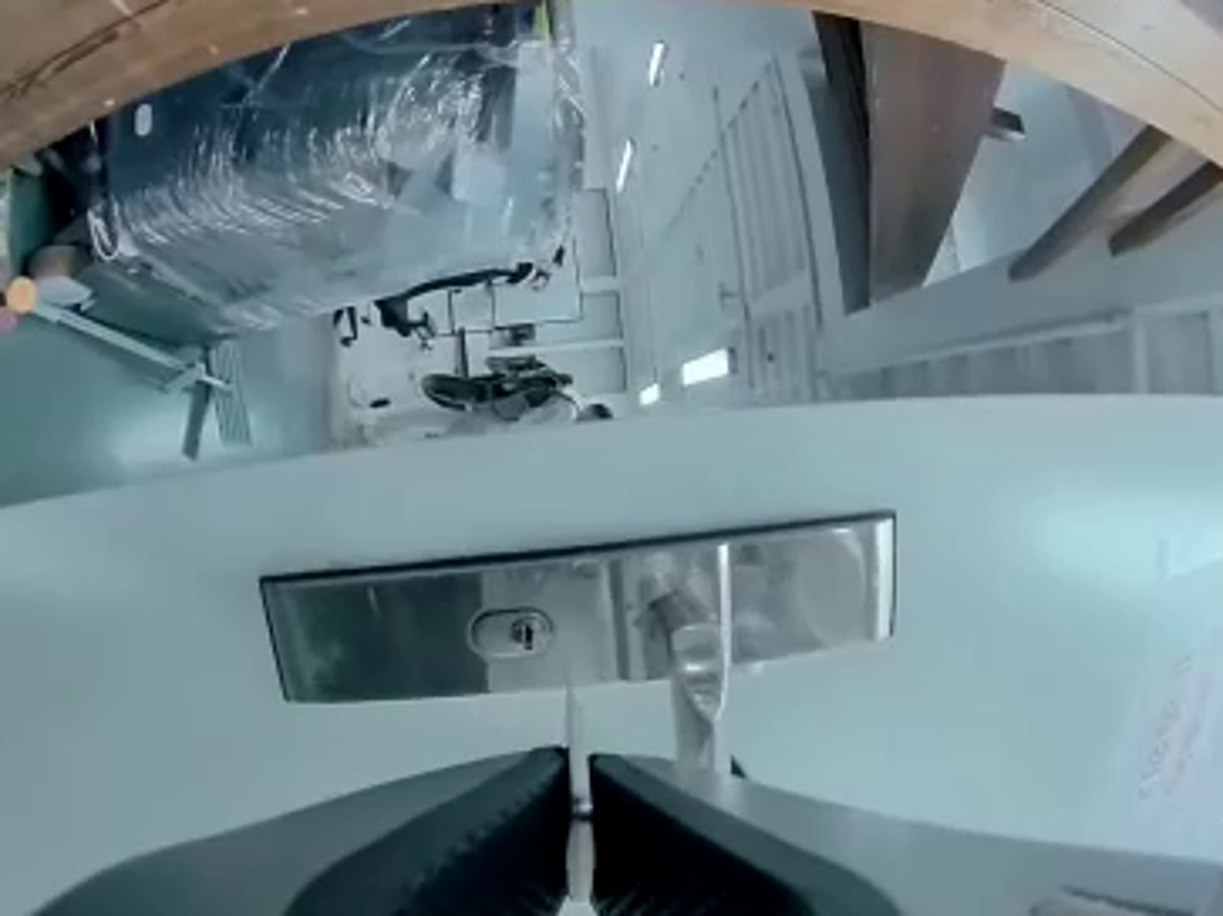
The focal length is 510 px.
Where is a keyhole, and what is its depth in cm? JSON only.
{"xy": [510, 631], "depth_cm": 23.3}
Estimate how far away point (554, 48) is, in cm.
51.4
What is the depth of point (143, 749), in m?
0.243
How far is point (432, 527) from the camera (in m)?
0.232
